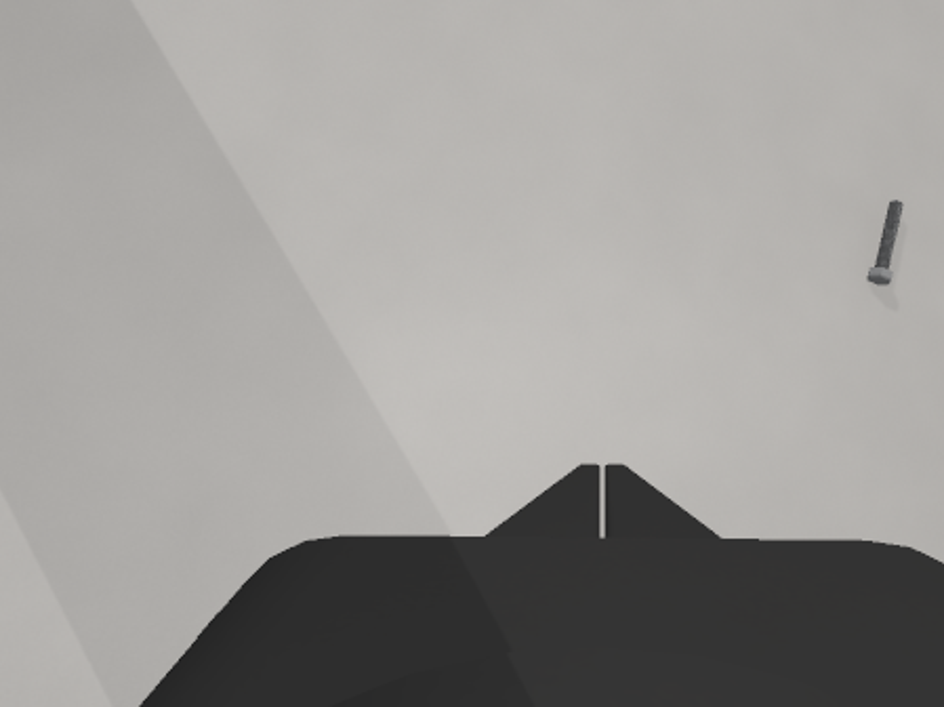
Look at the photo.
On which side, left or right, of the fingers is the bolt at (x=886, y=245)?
Right for the bolt at (x=886, y=245).

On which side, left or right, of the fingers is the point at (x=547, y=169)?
Left for the point at (x=547, y=169).

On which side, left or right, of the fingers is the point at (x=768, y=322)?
Right for the point at (x=768, y=322).

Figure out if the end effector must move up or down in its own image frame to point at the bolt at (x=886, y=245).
Shift up, then it points at the bolt at (x=886, y=245).

